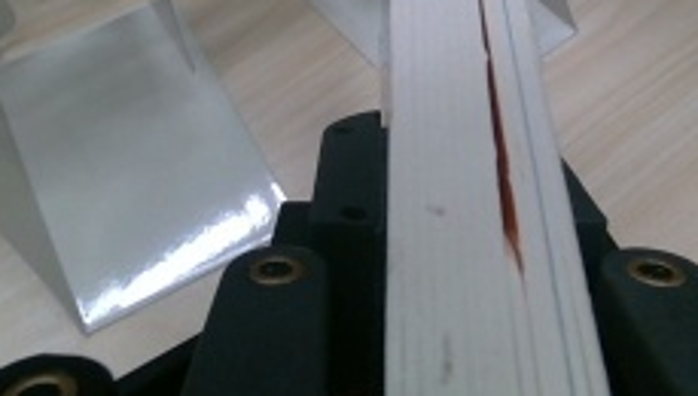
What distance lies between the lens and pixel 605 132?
0.27 m

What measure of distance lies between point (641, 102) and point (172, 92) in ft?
0.66

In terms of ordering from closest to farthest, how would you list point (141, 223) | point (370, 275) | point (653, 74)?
point (370, 275)
point (141, 223)
point (653, 74)

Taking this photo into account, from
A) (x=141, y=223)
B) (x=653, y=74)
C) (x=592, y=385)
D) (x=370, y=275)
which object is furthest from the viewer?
(x=653, y=74)

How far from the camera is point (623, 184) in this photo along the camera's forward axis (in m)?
0.26

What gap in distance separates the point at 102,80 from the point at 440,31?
0.23 meters

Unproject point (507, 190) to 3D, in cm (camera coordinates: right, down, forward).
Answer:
(1.8, -0.1, 7.5)

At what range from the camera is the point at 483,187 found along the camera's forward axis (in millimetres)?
76

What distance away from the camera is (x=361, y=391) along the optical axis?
0.268 ft

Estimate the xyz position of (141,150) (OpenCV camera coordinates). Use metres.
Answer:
(-0.083, -0.019, 0.268)

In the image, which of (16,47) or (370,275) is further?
(16,47)

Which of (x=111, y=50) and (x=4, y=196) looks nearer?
(x=4, y=196)

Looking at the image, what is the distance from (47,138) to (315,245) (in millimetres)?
225

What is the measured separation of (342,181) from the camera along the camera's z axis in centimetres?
9.1

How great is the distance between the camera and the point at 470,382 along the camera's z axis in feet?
0.20

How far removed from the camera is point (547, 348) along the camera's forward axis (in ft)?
0.21

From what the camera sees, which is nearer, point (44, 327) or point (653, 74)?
point (44, 327)

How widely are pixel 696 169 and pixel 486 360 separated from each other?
23.4 centimetres

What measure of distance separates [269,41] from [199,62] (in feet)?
0.11

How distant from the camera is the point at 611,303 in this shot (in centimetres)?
7.2

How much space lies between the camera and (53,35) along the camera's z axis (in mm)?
298

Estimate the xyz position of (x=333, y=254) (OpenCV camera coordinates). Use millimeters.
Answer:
(-2, 7, 83)
